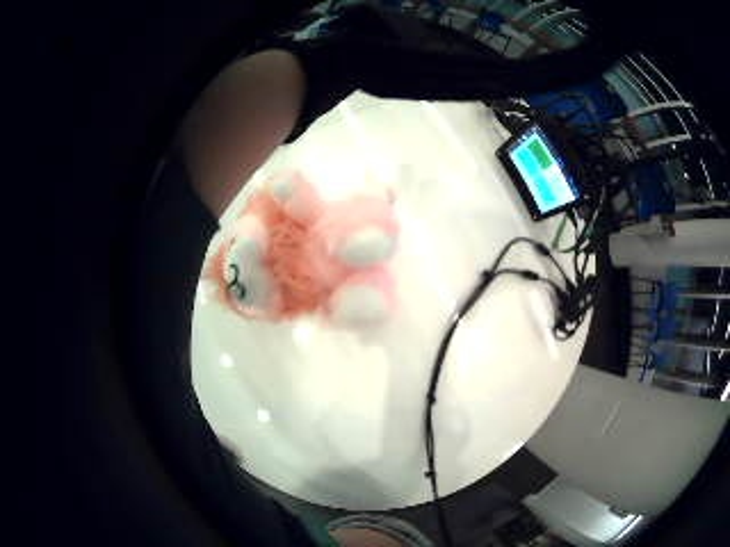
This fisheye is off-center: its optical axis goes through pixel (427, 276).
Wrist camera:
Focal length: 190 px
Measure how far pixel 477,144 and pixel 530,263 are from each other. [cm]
The distance is about 20.5 cm.
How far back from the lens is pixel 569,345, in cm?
About 27.0 cm from the camera.
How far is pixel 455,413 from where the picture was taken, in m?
Looks like 0.190 m.
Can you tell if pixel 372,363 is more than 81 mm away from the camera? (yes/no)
yes
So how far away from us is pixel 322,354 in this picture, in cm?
Somewhere near 15.5 cm.
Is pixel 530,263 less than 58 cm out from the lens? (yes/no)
yes
